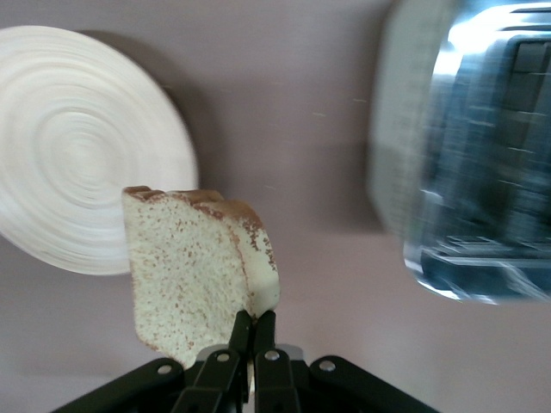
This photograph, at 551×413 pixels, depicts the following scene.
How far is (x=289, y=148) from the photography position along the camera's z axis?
0.406 metres

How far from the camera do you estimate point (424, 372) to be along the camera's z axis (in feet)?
1.782

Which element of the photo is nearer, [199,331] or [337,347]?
[199,331]

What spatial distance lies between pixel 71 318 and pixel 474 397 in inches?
27.16

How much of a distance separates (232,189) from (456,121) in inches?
11.17

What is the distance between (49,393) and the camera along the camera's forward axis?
62.7cm

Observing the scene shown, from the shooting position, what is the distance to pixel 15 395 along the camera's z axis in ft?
2.082

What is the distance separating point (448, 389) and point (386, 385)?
1.911ft

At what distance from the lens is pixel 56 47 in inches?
14.38

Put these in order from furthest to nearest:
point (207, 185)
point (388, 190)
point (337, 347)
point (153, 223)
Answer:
1. point (337, 347)
2. point (207, 185)
3. point (388, 190)
4. point (153, 223)

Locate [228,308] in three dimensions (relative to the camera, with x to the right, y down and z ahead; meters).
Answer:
(-0.023, 0.048, 0.158)

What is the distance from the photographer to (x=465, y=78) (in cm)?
19.9

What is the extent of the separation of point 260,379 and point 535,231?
0.243 meters

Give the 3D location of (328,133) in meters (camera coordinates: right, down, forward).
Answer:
(0.060, -0.088, 0.395)

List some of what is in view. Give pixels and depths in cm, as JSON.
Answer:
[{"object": "chrome toaster", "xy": [481, 163], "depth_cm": 22.5}, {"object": "plate", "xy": [77, 146], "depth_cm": 41.9}, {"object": "bread", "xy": [194, 266], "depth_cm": 16.8}]

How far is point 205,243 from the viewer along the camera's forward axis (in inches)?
6.32

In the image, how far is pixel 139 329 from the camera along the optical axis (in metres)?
0.209

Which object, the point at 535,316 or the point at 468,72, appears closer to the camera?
the point at 468,72
